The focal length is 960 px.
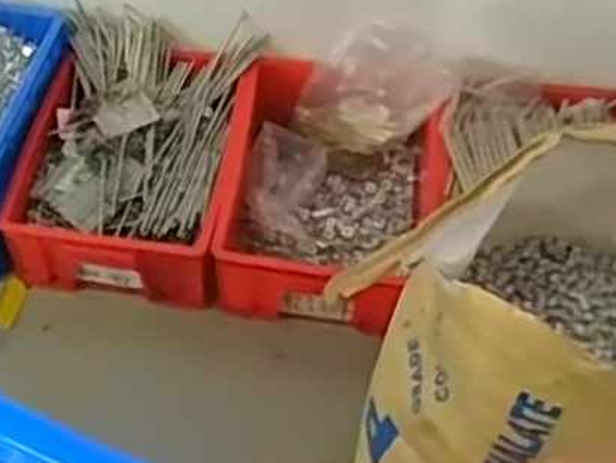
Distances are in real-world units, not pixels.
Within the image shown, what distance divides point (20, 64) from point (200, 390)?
0.636 metres

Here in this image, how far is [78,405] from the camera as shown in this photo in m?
1.348

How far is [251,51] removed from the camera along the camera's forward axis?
62.44 inches

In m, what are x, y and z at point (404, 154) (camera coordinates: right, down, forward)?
(0.156, -0.125, 1.571)

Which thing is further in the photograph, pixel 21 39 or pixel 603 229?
pixel 21 39

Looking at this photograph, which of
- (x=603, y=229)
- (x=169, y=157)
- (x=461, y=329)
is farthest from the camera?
(x=169, y=157)

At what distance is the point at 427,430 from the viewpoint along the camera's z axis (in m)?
0.992

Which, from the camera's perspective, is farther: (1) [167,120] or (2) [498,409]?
(1) [167,120]

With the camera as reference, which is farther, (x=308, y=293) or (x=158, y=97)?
(x=158, y=97)

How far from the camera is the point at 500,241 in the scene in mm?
1138

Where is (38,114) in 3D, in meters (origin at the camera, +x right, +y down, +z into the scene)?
(-0.446, -0.193, 1.546)

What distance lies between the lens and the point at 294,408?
1400mm

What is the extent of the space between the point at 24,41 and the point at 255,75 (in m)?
0.421

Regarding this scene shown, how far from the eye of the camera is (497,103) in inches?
58.92

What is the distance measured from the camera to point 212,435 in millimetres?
1362

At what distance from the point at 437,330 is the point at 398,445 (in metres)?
0.231

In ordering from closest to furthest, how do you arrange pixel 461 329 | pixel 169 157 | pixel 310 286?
pixel 461 329 → pixel 310 286 → pixel 169 157

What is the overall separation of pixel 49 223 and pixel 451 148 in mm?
606

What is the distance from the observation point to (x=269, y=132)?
1610mm

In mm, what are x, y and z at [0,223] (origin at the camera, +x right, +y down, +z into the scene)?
(-451, -11, 1378)

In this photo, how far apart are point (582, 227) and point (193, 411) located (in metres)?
0.600

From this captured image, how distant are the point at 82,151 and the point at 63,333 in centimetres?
28.2

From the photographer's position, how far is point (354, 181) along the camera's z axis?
5.114 ft
